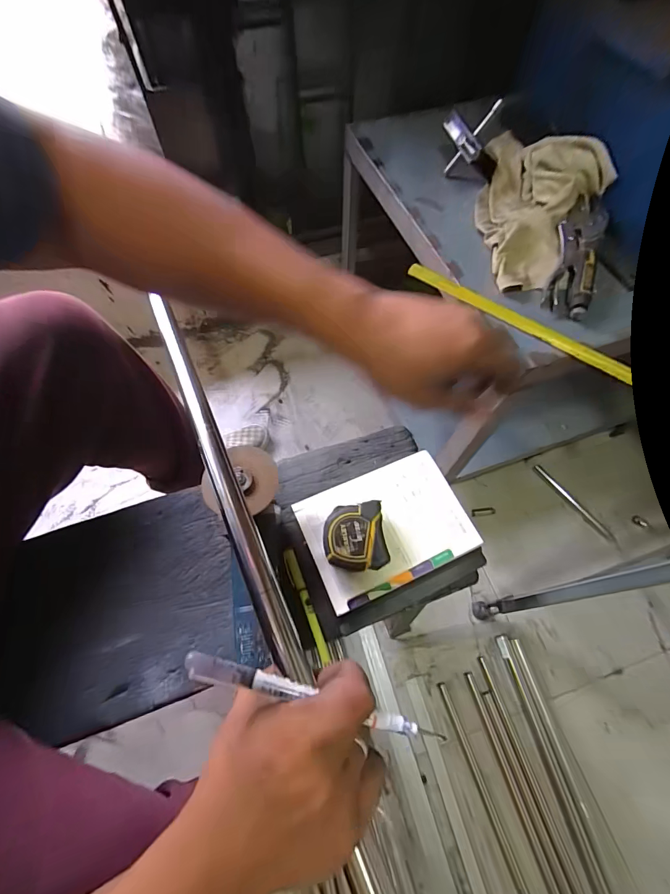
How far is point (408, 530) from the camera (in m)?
0.477
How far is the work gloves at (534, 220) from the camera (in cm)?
51.8
